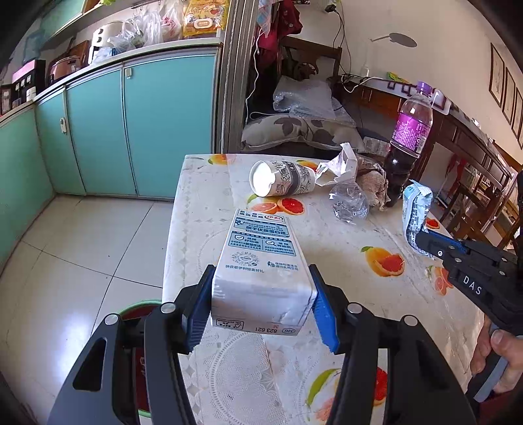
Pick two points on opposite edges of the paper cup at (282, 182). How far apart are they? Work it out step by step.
Real span ≈ 5.0 cm
Edges: (282, 161), (282, 195)
Span in the image = 195 − 161 = 34 px
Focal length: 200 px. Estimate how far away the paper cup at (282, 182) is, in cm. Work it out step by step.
Depth = focal length × real span / span in the image = 200 × 5.0 / 34 = 29.4 cm
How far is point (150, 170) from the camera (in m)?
0.823
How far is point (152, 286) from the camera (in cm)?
61.1
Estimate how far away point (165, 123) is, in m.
0.683
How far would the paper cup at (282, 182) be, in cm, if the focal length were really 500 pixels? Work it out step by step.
Depth = focal length × real span / span in the image = 500 × 5.0 / 34 = 73.5 cm
